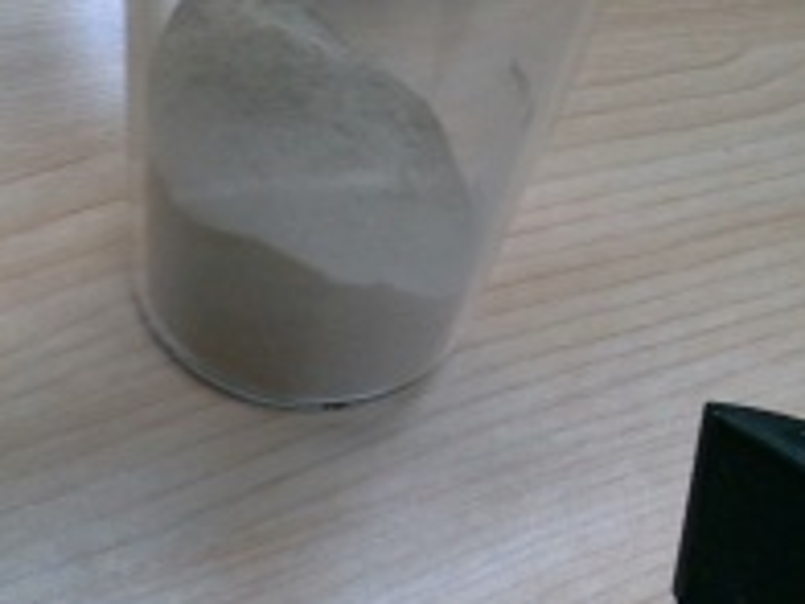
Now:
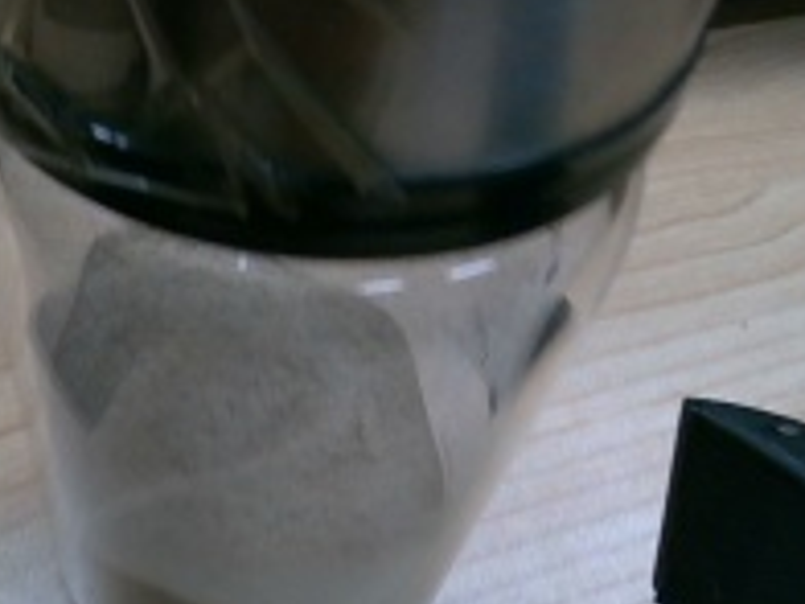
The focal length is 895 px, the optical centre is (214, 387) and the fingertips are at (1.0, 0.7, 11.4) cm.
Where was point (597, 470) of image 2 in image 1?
[603, 254]
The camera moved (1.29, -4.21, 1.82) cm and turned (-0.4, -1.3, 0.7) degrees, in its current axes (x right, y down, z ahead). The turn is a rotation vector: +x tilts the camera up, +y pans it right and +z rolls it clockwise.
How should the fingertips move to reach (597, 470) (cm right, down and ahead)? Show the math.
Same point in image 1: (603, 254)
Lens distortion: small
With the camera's turn undone = (603, 254) rotated by (0.4, 1.3, -0.7) degrees = (626, 241)
Parallax in y = 241 − 470 = -229 px
Pixels from centre = 241 − 387 = -146 px
Depth = (focal length × move down − pixels from centre × move ahead) ÷ parallax = (895 × (-4.21) − (-146) × 1.82) ÷ (-229) = (-3767.95 − (-265.72)) ÷ (-229) = -3502.23 ÷ (-229) = 15.3 cm
Right of the camera = (x − centre x) × depth ÷ focal length = (597 − 214) × 15.3 ÷ 895 = 6.5 cm
Down from the camera = (y − centre y) × depth ÷ focal length = (470 − 387) × 15.3 ÷ 895 = 1.4 cm
From the fingertips = (right, down, depth) − fingertips = (6.5, 1.4, 15.3) − (1.0, 0.7, 11.4) = (5.5, 0.7, 3.9) cm
Would the fingertips close on that exact spot? no
